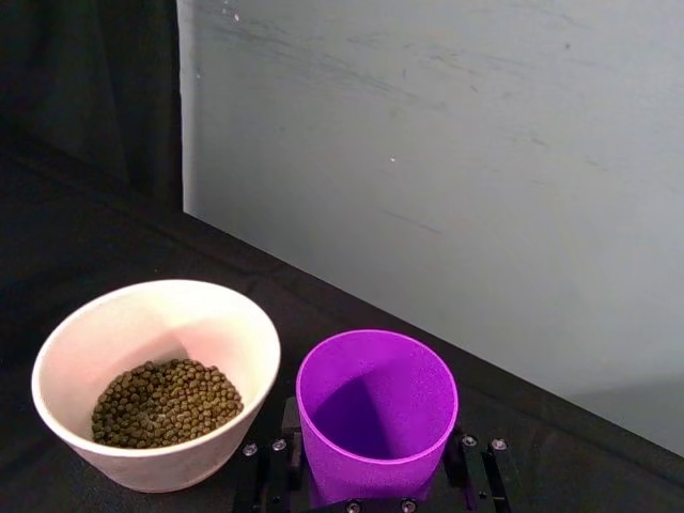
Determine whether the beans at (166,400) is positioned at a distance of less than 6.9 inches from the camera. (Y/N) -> N
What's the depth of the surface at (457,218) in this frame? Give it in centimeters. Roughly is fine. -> 69 centimeters
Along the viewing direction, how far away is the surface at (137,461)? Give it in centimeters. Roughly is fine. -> 20 centimeters
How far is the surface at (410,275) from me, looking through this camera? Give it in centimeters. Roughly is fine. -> 78 centimeters
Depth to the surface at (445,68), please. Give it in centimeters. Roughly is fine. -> 59 centimeters
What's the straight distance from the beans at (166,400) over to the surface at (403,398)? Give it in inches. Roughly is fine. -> 8 inches
